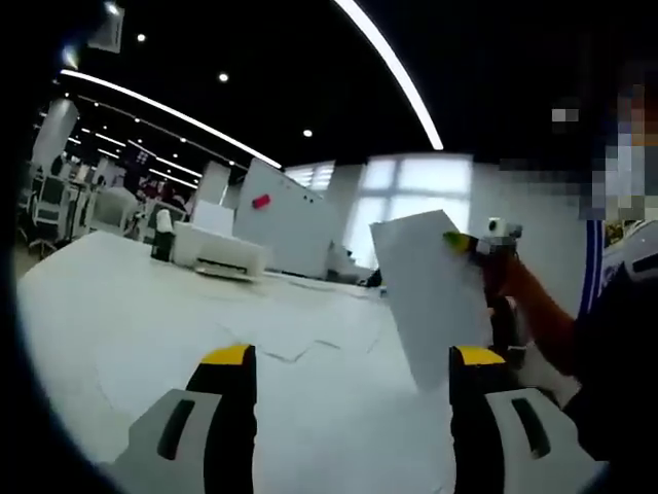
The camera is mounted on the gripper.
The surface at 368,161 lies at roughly 337.7 cm from the camera.
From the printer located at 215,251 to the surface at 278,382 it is 65.9 cm.
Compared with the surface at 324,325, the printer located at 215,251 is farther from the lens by 17.9 cm.
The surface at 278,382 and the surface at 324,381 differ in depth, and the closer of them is the surface at 278,382.
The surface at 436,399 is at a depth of 25.0 cm.
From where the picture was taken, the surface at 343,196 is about 347.3 cm away.
